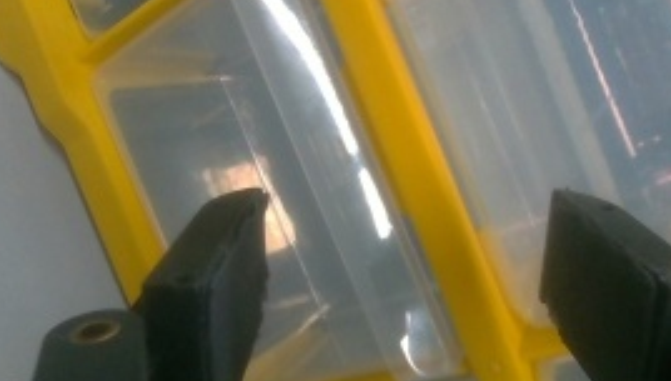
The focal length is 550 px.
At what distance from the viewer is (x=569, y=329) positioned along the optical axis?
91mm

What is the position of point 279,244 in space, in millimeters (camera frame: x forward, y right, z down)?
(153, -16, 15)

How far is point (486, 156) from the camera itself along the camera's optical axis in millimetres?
128

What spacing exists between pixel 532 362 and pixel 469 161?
5.0cm

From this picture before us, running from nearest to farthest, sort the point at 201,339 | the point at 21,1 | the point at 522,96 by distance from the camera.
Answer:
the point at 201,339
the point at 522,96
the point at 21,1

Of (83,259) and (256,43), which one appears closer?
(256,43)

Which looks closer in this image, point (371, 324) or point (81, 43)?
point (371, 324)

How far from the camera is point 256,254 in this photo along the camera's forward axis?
0.310 ft

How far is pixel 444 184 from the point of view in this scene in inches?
5.04

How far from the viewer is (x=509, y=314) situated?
128mm

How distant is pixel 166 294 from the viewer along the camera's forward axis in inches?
2.76

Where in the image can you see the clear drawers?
(239, 176)

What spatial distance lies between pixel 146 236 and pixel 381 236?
0.081m

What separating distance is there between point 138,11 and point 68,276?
0.274 feet

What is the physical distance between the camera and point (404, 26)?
130 mm

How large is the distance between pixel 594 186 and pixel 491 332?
0.041 metres

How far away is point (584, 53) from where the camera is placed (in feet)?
0.378

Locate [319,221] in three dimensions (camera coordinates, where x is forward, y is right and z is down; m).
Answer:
(0.145, -0.004, 0.008)
